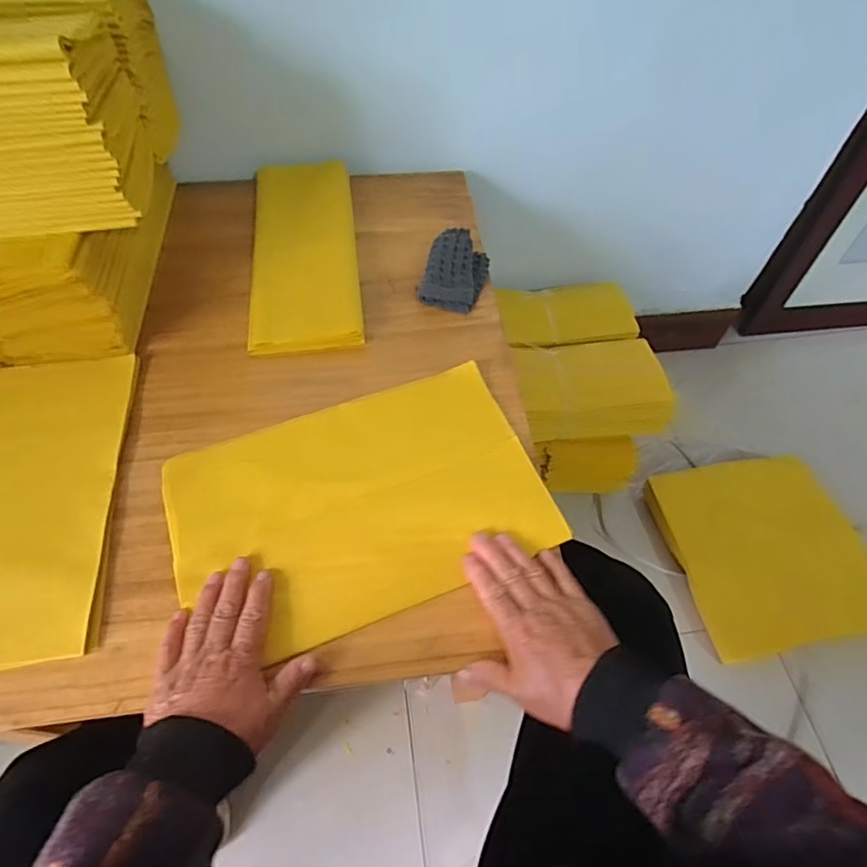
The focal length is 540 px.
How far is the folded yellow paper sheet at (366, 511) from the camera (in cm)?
48.4
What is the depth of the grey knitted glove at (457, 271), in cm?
63.8
